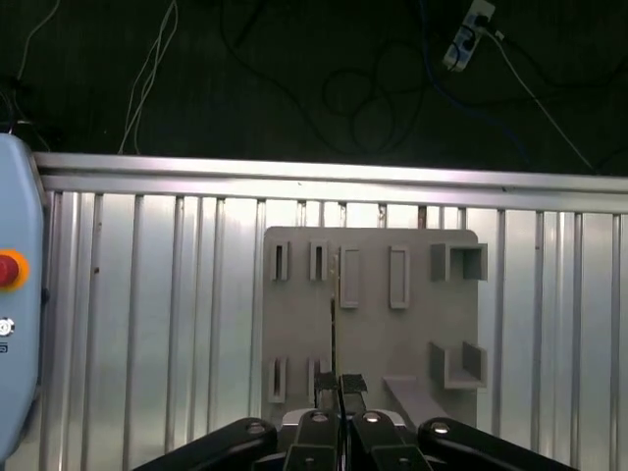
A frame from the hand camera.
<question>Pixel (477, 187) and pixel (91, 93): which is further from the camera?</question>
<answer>pixel (91, 93)</answer>
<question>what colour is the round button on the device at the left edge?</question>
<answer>Red</answer>
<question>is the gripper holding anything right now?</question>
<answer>It doesn't appear to be holding an object; the jaws look closed over the grey plate.</answer>
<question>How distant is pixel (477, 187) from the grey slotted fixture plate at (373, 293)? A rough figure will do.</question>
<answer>15 centimeters</answer>
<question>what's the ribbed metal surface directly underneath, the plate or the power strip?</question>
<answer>Plate</answer>
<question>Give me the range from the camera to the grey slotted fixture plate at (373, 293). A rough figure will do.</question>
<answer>37 centimeters</answer>
